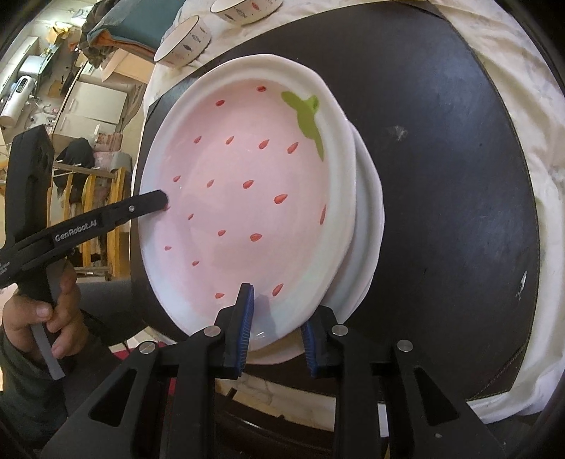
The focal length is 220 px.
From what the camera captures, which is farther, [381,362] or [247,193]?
[247,193]

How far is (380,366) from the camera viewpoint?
2.40 inches

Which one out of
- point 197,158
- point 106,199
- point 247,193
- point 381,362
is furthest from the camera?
point 106,199

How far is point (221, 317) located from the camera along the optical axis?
0.290ft

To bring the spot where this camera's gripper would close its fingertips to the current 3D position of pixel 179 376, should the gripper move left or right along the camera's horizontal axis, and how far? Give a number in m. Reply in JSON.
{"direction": "left", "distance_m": 0.030}

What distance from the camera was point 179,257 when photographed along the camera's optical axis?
17.6 cm

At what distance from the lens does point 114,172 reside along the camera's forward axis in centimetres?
122.9

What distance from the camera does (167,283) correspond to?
0.553ft

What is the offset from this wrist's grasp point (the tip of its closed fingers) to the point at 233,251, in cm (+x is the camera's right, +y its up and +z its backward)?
(-2.9, 2.5, -2.4)

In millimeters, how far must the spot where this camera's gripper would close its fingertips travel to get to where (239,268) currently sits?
34

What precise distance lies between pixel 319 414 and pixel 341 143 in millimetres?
205

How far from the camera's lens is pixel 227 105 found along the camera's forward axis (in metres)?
0.142

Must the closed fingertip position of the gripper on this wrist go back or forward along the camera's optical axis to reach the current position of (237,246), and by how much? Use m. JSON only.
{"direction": "forward", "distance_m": 0.023}

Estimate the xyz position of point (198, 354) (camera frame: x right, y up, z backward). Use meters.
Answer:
(-0.026, -0.041, -0.063)

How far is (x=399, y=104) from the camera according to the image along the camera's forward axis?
0.119m

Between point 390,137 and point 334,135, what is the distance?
72mm

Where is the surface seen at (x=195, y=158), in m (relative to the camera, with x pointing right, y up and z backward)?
(-0.067, 0.066, -0.170)

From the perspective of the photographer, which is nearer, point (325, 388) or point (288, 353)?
point (288, 353)

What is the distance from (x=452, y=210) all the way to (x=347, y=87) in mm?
122

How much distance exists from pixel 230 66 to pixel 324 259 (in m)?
0.142

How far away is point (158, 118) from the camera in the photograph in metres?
0.291

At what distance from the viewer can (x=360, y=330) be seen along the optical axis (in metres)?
0.133

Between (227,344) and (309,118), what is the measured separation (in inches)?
4.41

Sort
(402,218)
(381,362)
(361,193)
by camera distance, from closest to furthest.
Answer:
(381,362)
(361,193)
(402,218)

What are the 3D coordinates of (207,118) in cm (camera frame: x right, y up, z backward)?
(-5.4, 9.5, -15.4)

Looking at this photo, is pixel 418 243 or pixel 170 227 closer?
pixel 418 243
